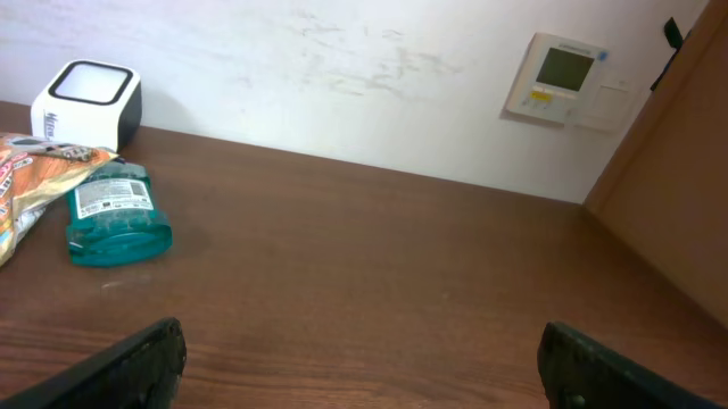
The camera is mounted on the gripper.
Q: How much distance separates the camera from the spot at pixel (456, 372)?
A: ~0.306 m
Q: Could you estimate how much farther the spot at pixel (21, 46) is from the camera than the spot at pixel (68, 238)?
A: ~0.209 m
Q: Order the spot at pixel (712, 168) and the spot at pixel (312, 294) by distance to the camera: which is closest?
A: the spot at pixel (312, 294)
